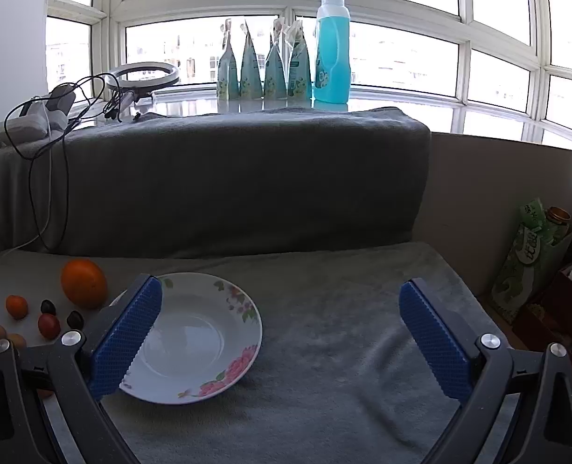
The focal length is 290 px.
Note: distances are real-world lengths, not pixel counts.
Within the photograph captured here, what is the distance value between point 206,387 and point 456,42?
1.553 m

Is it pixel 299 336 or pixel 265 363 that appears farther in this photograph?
pixel 299 336

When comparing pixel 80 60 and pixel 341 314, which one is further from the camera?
pixel 80 60

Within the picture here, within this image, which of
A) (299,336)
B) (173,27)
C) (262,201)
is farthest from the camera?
(173,27)

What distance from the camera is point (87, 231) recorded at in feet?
1.282

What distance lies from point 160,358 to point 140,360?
22mm

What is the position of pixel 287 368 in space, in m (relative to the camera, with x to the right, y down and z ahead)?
(0.002, 0.139, 0.267)

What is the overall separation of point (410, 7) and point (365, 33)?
0.848 ft

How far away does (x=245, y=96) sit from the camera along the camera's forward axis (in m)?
0.678

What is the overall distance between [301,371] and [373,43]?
1.231 metres

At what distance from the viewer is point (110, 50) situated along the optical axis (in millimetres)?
785

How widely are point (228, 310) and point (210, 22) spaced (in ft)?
3.485

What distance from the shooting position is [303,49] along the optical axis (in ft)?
2.040

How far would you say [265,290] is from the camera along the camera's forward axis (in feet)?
1.194

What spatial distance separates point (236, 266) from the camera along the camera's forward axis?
0.404 metres

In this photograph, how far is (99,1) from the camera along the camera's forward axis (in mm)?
638

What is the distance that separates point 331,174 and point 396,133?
11.5 centimetres

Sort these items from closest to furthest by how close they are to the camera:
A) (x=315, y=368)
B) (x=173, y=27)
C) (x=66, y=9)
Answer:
1. (x=315, y=368)
2. (x=66, y=9)
3. (x=173, y=27)

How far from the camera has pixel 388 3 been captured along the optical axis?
0.851 metres

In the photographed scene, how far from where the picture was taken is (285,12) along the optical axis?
0.842 metres

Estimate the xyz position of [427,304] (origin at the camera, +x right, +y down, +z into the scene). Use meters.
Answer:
(0.047, 0.025, 0.086)

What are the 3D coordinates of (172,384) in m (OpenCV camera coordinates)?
(-0.104, 0.148, 0.230)

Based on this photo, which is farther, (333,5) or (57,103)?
(333,5)
